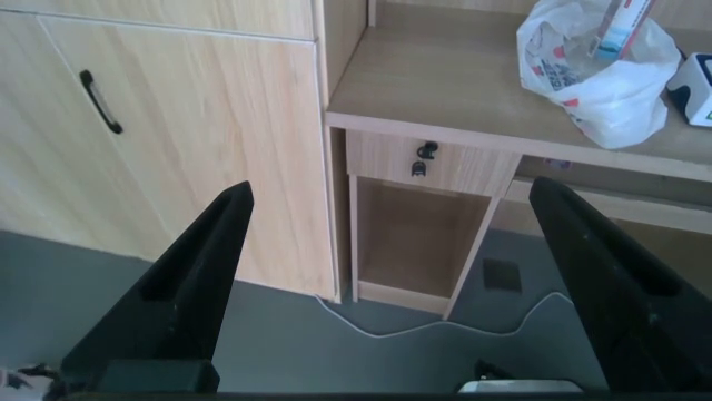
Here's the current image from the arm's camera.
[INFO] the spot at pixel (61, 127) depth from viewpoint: 72.5 cm
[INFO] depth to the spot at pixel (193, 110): 62.7 cm
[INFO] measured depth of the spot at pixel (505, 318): 105.2 cm
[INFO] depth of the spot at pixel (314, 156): 65.2 cm
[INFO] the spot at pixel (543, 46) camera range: 67.6 cm
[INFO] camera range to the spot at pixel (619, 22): 57.8 cm
